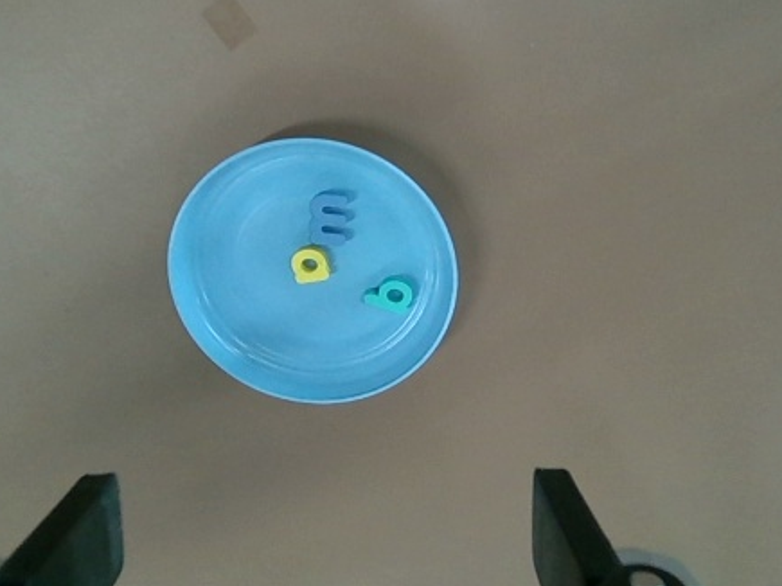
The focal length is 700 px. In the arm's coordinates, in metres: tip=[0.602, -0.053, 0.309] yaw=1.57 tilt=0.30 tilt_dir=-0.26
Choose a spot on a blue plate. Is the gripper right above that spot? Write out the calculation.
Blue plate: pixel (211, 301)
Going straight down, the gripper lands at: (394, 136)
Offset right in the image ≈ -0.132 m
Offset up in the image ≈ -0.117 m
Image right, in the arm's axes = (cos(yaw), sin(yaw)) = (cos(1.57), sin(1.57)) = (0.001, 1.000)
Image up, in the arm's axes = (-sin(yaw), cos(yaw)) = (-1.000, 0.001)
Move = offset right × image right + offset up × image up = -0.132 × (0.001, 1.000) + (-0.117) × (-1.000, 0.001) = (0.117, -0.132) m
New position = tip + move = (0.602, -0.053) + (0.117, -0.132) = (0.719, -0.185) m
Distance to move = √(0.117² + (-0.132)²) = 0.176 m
Lined up (within 0.02 m)? 0.176 ≥ 0.02, so no
